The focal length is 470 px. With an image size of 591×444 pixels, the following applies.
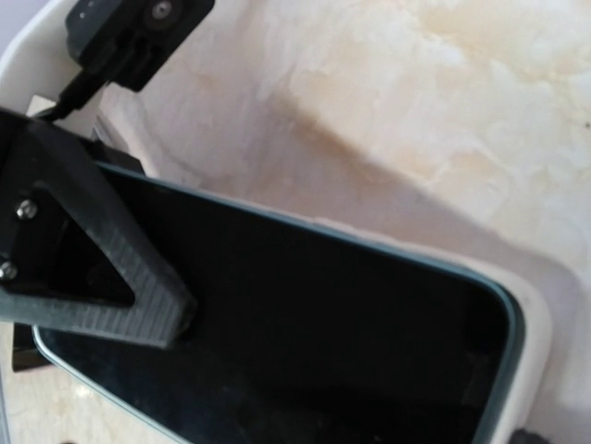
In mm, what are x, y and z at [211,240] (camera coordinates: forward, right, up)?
(131, -23, -5)

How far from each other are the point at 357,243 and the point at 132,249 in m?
0.06

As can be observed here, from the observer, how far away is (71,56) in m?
0.15

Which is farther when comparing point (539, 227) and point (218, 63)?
point (218, 63)

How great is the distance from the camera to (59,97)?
0.17 metres

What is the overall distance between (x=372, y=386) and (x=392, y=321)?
0.02 metres

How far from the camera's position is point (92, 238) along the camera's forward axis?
134mm

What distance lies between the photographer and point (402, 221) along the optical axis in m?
0.13

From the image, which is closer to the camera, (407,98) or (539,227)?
(539,227)

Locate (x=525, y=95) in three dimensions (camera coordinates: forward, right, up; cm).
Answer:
(11.2, 5.9, 3.2)

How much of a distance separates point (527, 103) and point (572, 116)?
12 mm

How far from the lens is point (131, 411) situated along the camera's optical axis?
13.5cm

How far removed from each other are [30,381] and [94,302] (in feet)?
0.92

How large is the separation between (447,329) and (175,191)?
8.6 centimetres

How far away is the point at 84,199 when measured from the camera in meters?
0.13

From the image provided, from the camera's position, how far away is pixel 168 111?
0.24m

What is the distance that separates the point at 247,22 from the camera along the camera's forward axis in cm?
20.7

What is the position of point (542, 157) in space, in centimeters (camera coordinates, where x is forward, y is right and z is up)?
(10.6, 6.0, 1.6)

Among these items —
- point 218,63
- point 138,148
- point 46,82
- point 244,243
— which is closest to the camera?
point 244,243

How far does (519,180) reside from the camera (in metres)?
0.11

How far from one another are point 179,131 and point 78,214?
0.350 feet

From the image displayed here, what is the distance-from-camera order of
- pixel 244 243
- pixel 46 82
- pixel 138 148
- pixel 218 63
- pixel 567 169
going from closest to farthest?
1. pixel 567 169
2. pixel 244 243
3. pixel 46 82
4. pixel 218 63
5. pixel 138 148

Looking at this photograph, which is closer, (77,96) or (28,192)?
(28,192)
